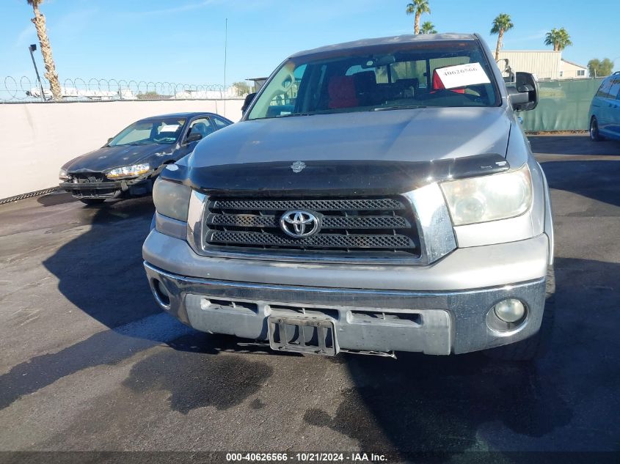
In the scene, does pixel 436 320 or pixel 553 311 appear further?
pixel 553 311

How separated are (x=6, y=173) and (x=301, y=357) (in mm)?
10515

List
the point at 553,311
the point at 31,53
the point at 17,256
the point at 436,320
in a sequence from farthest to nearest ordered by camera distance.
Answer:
the point at 31,53 > the point at 17,256 > the point at 553,311 > the point at 436,320

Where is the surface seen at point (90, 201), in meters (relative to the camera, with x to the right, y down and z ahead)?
(-4.21, -0.59, 9.68)

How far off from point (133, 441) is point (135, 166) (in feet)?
21.8

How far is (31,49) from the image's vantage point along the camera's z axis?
15.1m

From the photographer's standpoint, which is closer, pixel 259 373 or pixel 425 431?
pixel 425 431

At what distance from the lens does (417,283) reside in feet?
7.30

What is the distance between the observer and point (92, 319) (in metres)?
4.20

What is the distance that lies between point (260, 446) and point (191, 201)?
1.30 meters

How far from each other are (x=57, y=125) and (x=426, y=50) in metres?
11.2

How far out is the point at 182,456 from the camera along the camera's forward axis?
8.02 feet

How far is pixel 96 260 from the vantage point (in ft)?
19.3

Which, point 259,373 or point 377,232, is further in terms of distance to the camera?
point 259,373

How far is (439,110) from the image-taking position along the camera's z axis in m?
3.15

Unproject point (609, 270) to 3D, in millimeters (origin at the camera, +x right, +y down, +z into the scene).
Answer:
(2656, 345, 4477)

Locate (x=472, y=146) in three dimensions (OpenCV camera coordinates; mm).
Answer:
(776, -411, 2414)

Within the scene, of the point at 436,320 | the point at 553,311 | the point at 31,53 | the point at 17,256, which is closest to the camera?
the point at 436,320

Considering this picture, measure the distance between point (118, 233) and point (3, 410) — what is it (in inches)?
176

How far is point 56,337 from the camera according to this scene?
12.8 ft

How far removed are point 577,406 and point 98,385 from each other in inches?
109

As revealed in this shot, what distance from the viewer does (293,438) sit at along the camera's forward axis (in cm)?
252

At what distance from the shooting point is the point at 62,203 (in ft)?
34.2
